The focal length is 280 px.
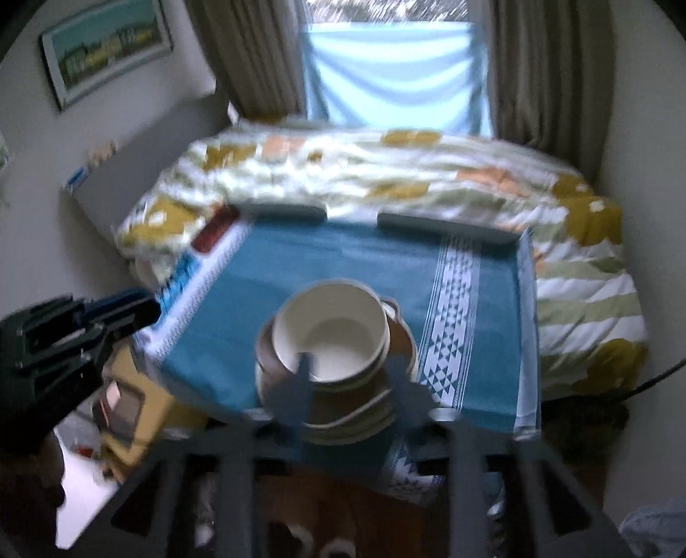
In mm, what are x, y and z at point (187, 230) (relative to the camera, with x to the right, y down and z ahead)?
(-559, -181, 878)

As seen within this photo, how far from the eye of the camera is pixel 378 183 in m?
0.929

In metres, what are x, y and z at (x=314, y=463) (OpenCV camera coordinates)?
(-0.035, 0.213, 0.270)

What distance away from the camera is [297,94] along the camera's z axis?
1345 millimetres

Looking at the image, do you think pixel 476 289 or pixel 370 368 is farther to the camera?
pixel 476 289

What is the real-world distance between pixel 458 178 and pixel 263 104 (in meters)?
1.255

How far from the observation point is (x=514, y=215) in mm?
719

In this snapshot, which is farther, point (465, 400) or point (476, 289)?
point (476, 289)

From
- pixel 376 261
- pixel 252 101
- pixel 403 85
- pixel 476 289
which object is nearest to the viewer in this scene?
pixel 476 289

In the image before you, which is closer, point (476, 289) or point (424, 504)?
point (424, 504)

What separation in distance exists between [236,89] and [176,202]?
0.915m

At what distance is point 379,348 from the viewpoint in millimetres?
237

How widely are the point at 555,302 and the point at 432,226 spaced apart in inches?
15.31

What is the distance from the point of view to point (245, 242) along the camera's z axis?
554mm

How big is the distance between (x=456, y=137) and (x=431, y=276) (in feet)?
3.124

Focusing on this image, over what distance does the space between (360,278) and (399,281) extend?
6.1 centimetres

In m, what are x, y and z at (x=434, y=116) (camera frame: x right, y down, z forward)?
(0.502, -0.909, 1.287)

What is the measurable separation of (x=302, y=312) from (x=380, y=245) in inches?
9.17

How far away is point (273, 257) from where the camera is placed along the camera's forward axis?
0.509 metres

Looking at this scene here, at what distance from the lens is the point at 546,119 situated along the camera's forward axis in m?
0.863

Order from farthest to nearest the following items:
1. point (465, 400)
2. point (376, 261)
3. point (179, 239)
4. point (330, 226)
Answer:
point (179, 239), point (330, 226), point (376, 261), point (465, 400)

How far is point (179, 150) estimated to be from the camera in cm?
116.7

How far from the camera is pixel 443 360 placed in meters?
0.331
